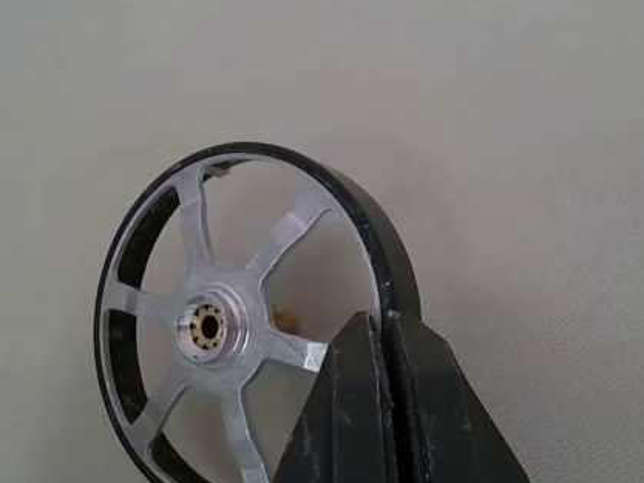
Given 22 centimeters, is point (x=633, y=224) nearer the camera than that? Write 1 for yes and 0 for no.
1

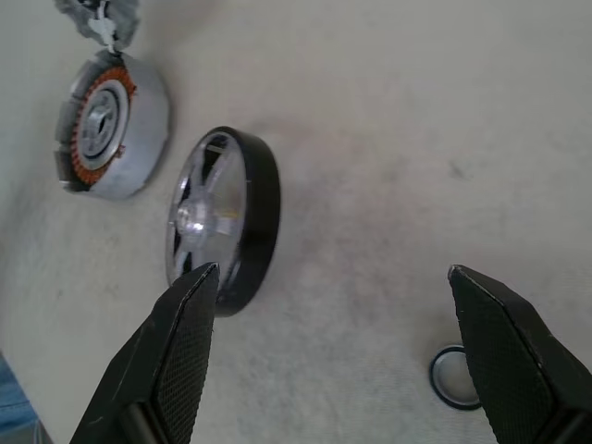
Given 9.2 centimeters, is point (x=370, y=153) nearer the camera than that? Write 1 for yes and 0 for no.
0

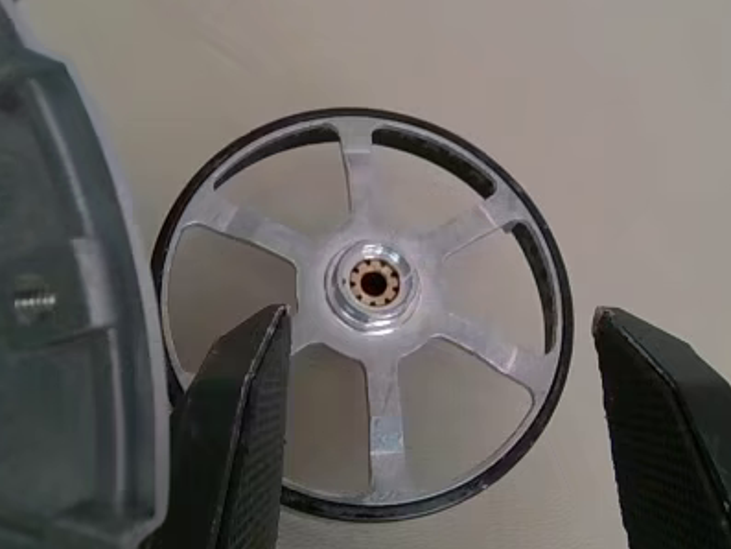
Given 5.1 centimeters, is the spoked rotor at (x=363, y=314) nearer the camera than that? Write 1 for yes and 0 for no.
0

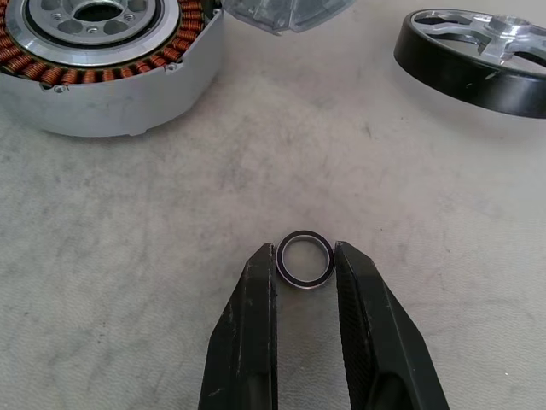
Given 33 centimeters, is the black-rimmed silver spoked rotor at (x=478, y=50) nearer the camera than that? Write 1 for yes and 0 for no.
1

